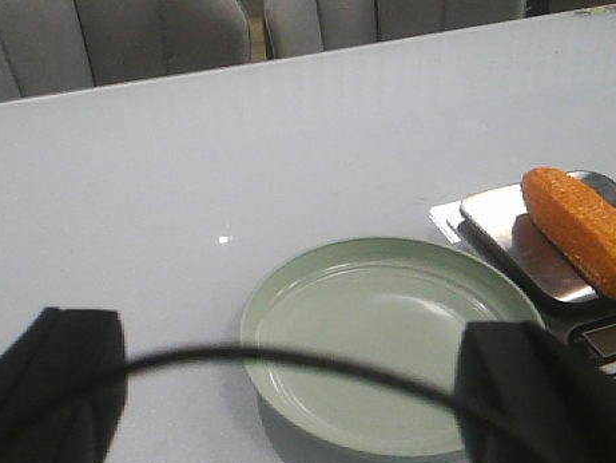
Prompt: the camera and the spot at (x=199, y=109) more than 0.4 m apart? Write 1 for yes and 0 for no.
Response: 1

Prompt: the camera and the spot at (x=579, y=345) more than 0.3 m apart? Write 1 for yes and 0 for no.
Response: 1

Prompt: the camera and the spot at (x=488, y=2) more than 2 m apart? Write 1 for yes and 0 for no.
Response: 0

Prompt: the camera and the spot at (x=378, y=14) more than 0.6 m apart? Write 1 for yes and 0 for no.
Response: 1

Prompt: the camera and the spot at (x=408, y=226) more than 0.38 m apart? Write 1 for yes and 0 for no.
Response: 1

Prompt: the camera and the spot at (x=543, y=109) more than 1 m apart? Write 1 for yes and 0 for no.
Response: 0

